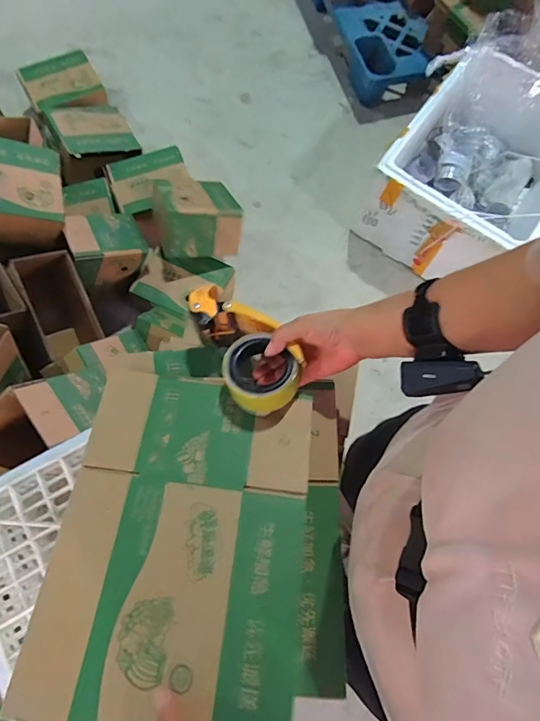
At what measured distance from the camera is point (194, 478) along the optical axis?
49.3 centimetres

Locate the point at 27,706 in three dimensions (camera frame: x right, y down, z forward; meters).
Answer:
(-0.218, 0.305, 0.382)

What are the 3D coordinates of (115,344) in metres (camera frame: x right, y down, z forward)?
(-0.364, -0.039, 0.984)

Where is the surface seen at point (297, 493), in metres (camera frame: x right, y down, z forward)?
(0.028, 0.149, 0.496)

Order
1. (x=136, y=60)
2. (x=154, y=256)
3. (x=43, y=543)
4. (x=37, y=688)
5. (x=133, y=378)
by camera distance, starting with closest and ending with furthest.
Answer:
(x=37, y=688), (x=133, y=378), (x=43, y=543), (x=154, y=256), (x=136, y=60)

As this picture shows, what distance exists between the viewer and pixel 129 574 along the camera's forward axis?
45.3 centimetres

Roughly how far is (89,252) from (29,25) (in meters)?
1.62

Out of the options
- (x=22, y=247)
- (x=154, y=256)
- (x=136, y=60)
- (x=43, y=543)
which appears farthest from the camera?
(x=136, y=60)

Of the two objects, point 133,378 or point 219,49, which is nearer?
point 133,378

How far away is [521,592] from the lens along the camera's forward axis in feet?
0.60

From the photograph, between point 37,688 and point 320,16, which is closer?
point 37,688

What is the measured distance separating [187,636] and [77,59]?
5.934 feet

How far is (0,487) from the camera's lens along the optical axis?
626 millimetres

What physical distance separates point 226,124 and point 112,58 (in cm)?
56.5

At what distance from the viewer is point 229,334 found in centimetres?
57.0

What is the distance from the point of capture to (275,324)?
20.28 inches

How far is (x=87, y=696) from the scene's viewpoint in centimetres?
39.8

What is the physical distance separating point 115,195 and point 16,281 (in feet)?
1.54

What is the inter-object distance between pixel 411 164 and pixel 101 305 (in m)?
1.14

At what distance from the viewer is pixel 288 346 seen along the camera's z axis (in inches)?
19.71

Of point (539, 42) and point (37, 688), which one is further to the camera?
point (539, 42)

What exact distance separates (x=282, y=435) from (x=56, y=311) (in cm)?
91.2

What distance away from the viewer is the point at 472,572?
0.20 meters
